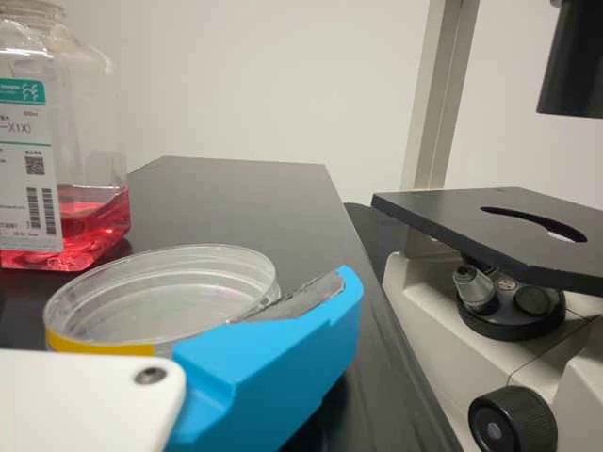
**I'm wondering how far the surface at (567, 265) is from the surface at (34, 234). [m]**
0.299 m

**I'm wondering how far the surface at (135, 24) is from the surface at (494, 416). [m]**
1.224 m

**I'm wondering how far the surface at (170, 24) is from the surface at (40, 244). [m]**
1.061 m

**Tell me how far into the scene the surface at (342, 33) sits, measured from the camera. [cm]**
111.1 cm

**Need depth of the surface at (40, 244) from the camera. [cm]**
23.3 cm

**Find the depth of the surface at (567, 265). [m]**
0.234 m

